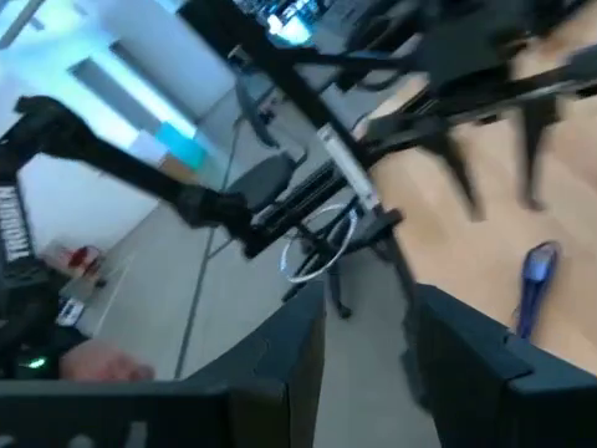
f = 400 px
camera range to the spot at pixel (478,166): 48.3 cm
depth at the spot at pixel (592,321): 28.2 cm
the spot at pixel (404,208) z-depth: 53.4 cm
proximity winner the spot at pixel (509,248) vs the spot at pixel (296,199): the spot at pixel (509,248)
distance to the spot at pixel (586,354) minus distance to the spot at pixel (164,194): -42.5 cm
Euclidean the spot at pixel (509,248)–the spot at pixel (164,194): 54.1 cm
